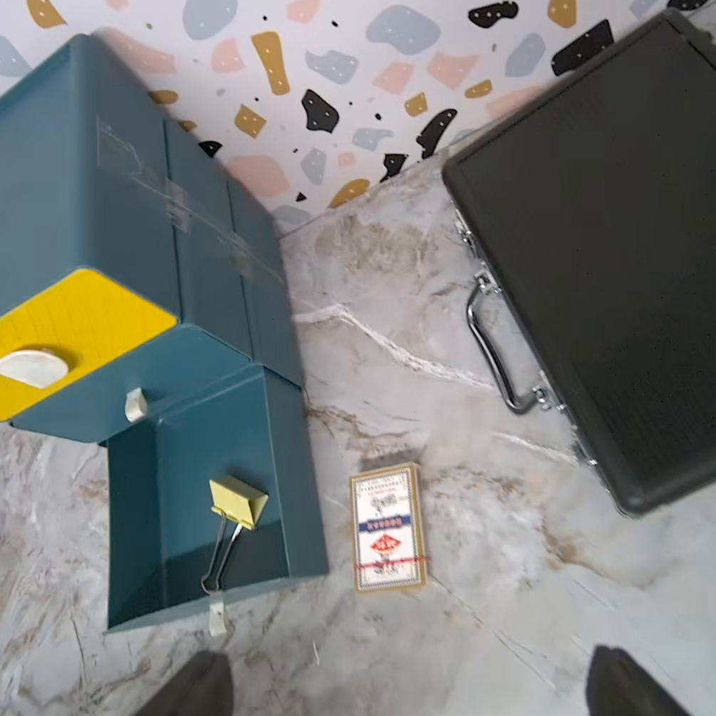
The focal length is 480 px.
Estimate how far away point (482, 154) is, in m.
0.38
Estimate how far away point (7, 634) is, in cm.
52.8
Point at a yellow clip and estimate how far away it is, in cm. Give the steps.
Location: (238, 500)
Edges: (209, 487), (260, 513)
Size in the image = √((260 - 209)² + (513 - 487)²) = 57 px
True size ≈ 5.3 cm
Depth = focal length × true size / size in the image = 480 × 5.3 / 57 = 44.6 cm
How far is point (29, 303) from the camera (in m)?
0.28
